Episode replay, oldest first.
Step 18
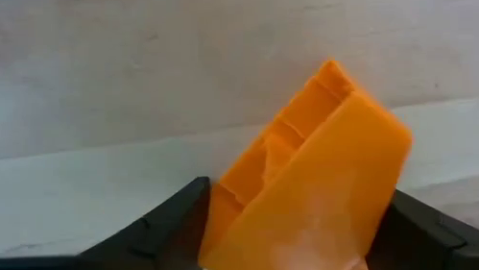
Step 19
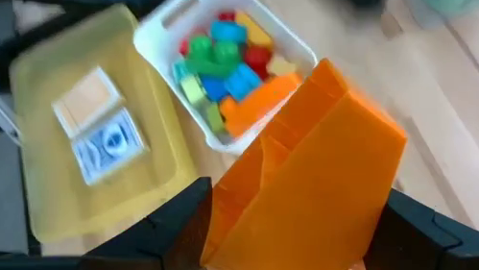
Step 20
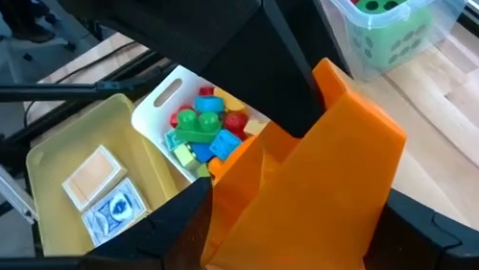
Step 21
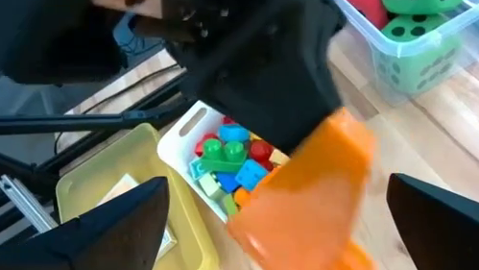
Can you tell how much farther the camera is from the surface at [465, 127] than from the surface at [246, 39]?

0.286 m

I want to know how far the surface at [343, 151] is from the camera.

0.101 m

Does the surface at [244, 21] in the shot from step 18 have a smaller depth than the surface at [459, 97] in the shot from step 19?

yep

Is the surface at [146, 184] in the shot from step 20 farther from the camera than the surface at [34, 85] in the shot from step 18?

yep

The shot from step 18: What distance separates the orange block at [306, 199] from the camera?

0.082 m

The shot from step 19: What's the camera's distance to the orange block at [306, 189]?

0.080 m

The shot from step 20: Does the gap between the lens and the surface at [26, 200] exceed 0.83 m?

nope

